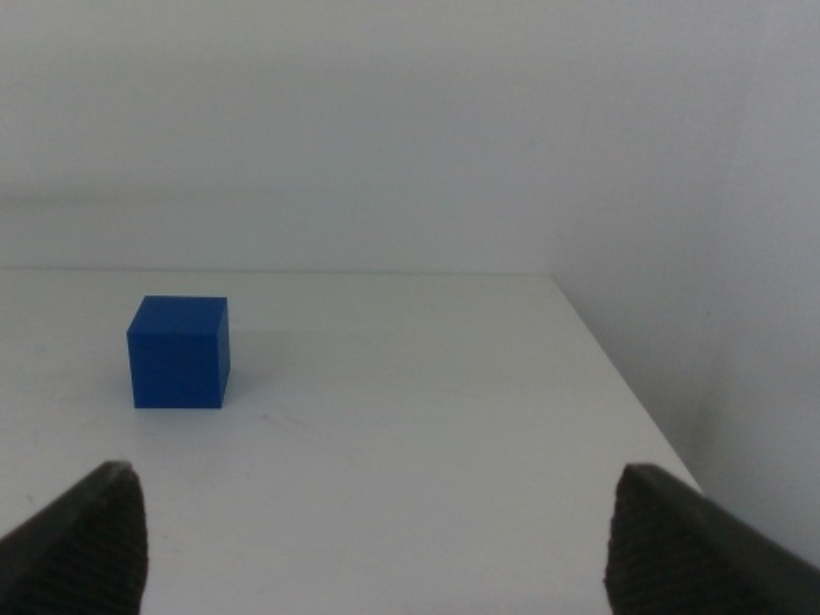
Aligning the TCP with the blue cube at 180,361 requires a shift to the left.
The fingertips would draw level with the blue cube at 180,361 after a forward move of 310 mm.
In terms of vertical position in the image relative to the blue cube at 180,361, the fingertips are further down.
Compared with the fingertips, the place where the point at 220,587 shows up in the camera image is lower.
